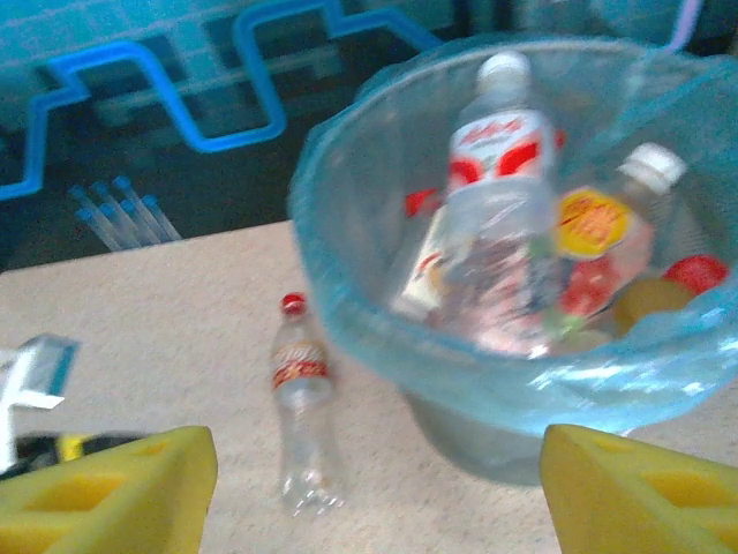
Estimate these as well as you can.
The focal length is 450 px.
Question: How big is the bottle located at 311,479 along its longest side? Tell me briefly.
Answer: The maximum extent of the bottle located at 311,479 is roughly 240 millimeters.

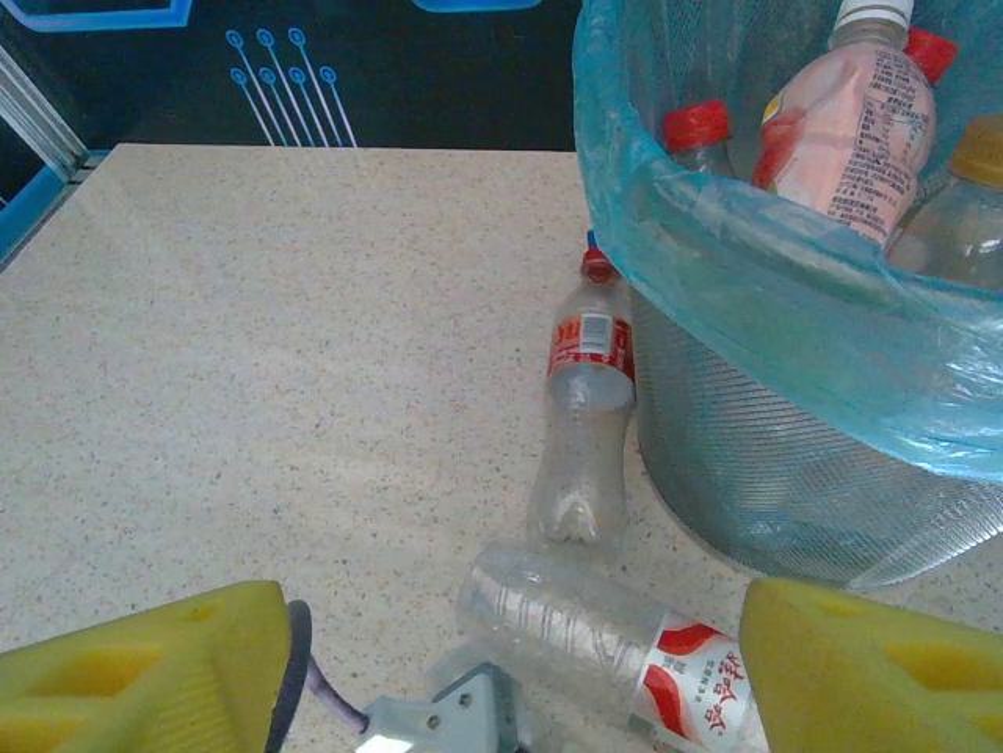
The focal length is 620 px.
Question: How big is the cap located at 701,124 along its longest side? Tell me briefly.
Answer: The maximum extent of the cap located at 701,124 is roughly 29 millimeters.

